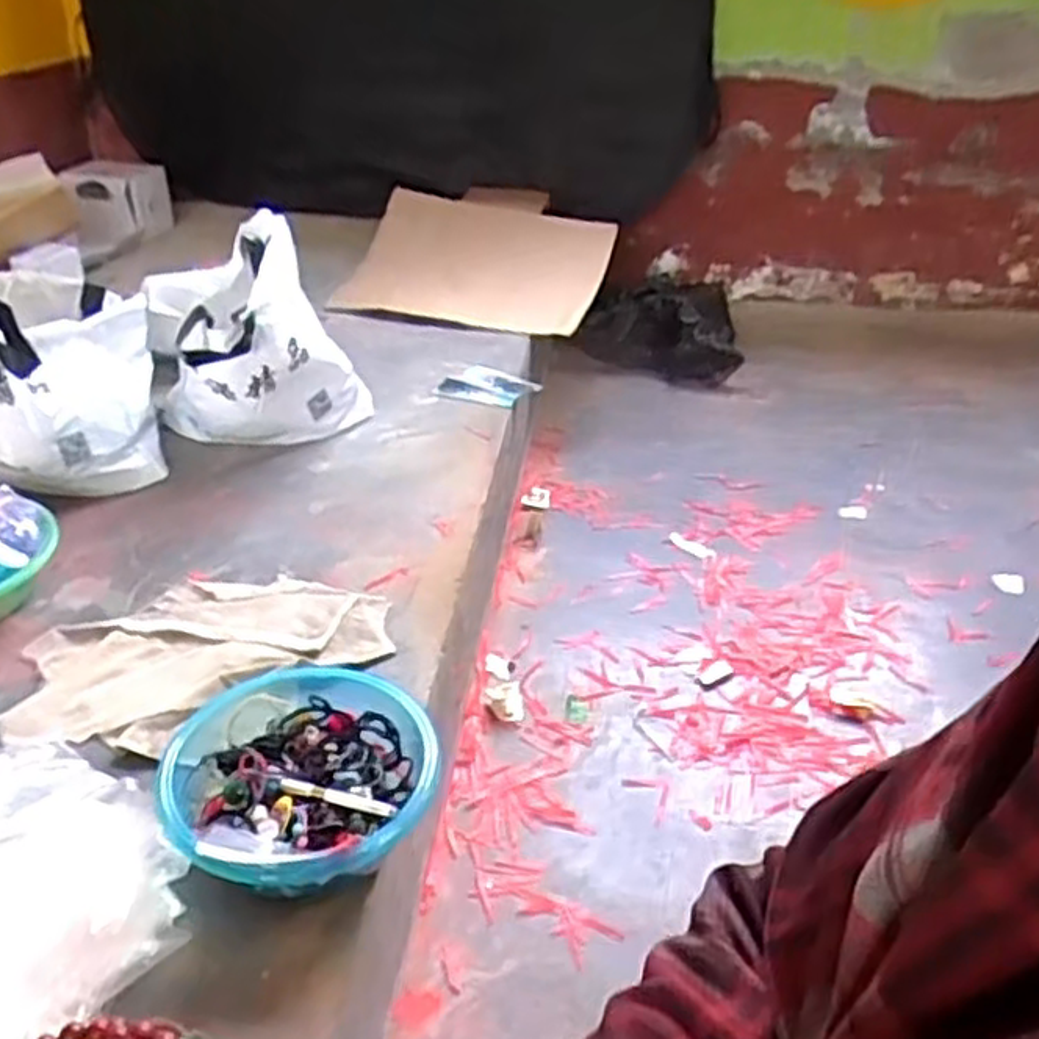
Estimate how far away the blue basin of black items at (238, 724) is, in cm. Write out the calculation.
Edge pixels: (155, 780), (439, 780)
True span ≈ 23.8 cm
Span in the image = 439 - 155 = 284 px
Focal length ≈ 970 px
Distance = focal length * true span / span in the image = 970 * 23.8 / 284 = 81.3 cm
